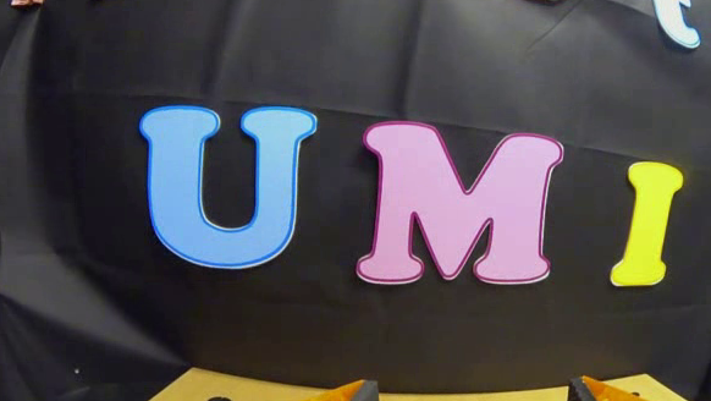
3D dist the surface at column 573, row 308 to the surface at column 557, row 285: 7 cm
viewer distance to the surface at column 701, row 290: 64 cm
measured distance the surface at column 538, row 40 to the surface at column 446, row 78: 23 cm
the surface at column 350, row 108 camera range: 71 cm
